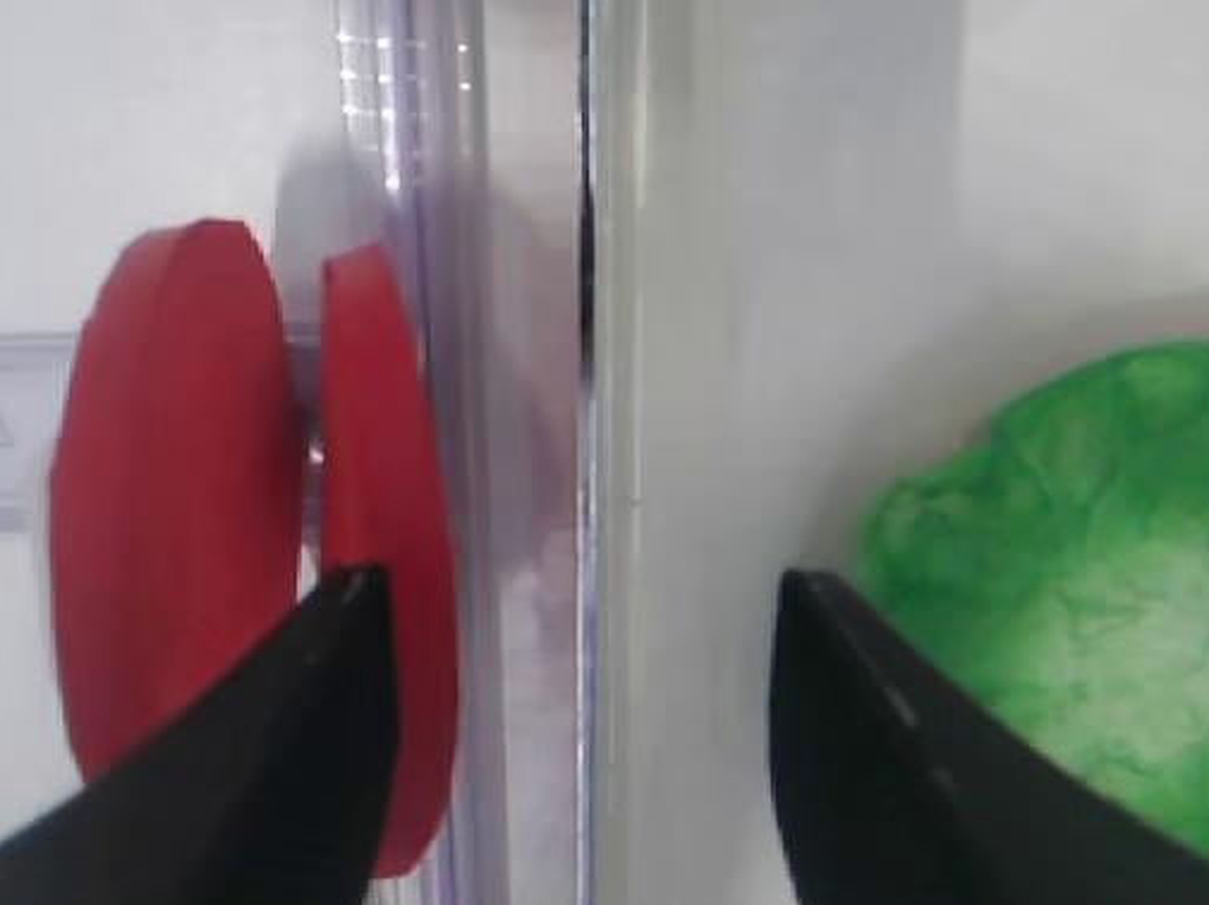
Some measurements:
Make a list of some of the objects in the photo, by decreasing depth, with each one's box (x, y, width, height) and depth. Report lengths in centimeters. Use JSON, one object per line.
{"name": "red oval object", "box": [50, 220, 256, 558], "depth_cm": 12.9}
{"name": "red oval object", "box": [321, 247, 139, 629], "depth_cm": 12.4}

